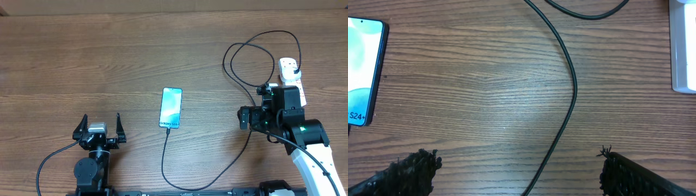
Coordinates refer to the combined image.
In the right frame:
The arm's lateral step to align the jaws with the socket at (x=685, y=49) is 19.0 cm right.
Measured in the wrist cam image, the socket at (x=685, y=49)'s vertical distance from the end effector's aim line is 3.7 cm up.
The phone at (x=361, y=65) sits 29.5 cm from the gripper's fingertips.
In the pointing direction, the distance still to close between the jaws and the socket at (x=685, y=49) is 13.6 cm.
